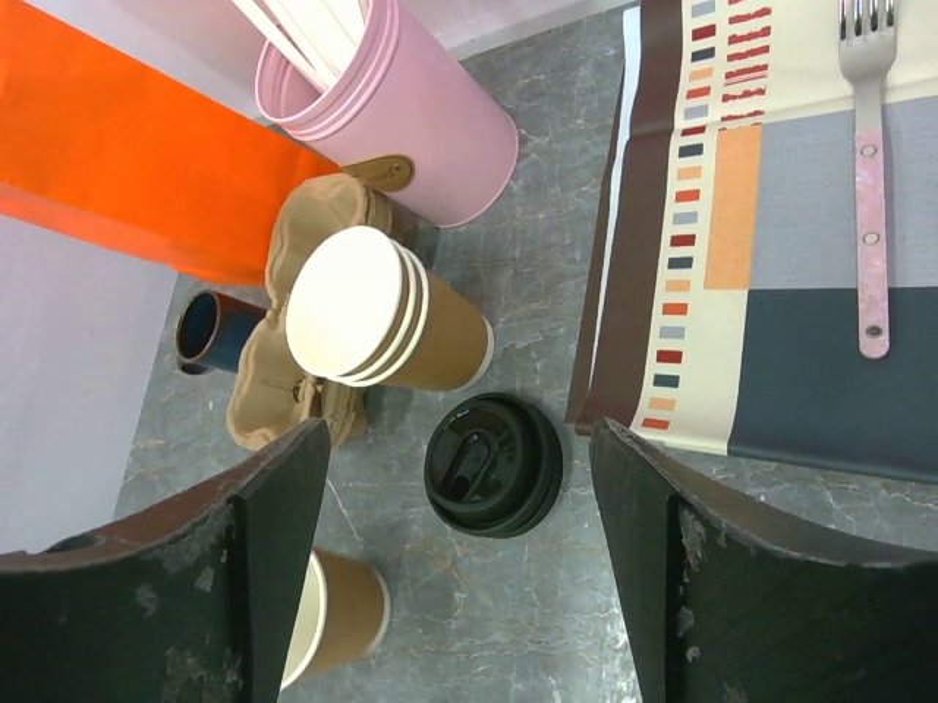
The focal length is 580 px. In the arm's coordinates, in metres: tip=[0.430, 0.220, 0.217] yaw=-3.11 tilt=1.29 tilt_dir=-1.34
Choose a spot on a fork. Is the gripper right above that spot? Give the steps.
Fork: pixel (871, 160)
Going straight down, the gripper lands at: (677, 499)
Error right in the picture ≈ 0.122 m
Error up in the picture ≈ 0.154 m
Picture right, in the arm's axes = (cos(yaw), sin(yaw)) = (cos(-3.11), sin(-3.11)) = (-1.000, -0.032)
Picture up, in the arm's axes = (-sin(yaw), cos(yaw)) = (0.032, -1.000)
Move = error right × picture right + error up × picture up = 0.122 × (-1.000, -0.032) + 0.154 × (0.032, -1.000) = (-0.117, -0.158) m
Target = tip + move = (0.430, 0.220) + (-0.117, -0.158) = (0.313, 0.062) m
Distance to move = √((-0.117)² + (-0.158)²) = 0.197 m
Lined up (within 0.02 m)? 0.197 ≥ 0.02, so no
